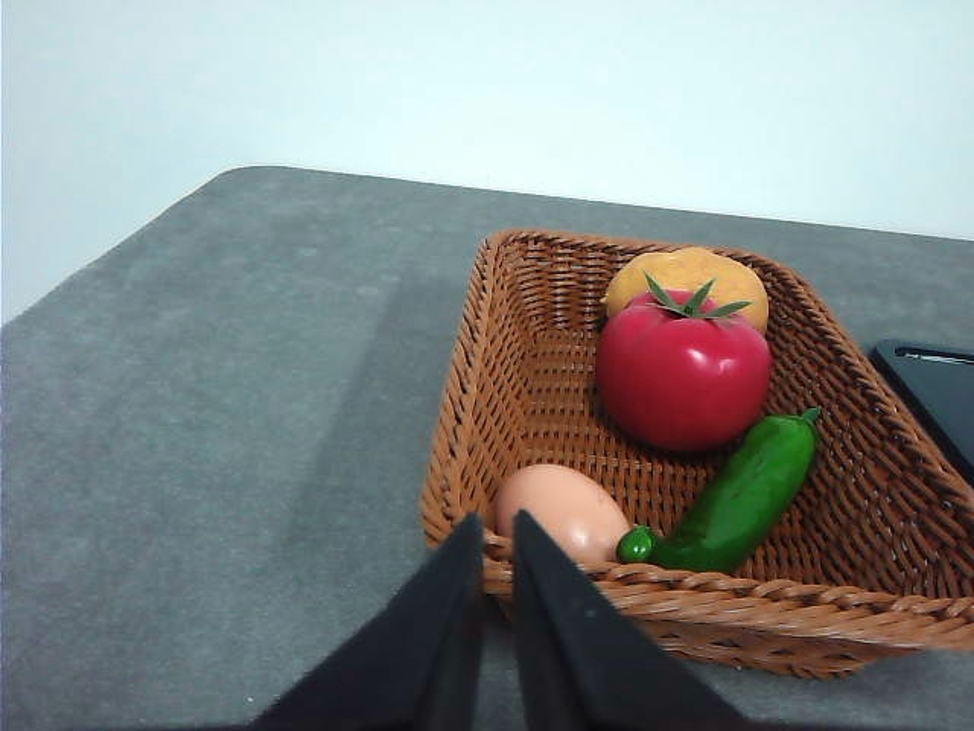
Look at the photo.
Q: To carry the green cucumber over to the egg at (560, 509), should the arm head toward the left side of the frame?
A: Yes
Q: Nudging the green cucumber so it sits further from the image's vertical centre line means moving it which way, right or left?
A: Right
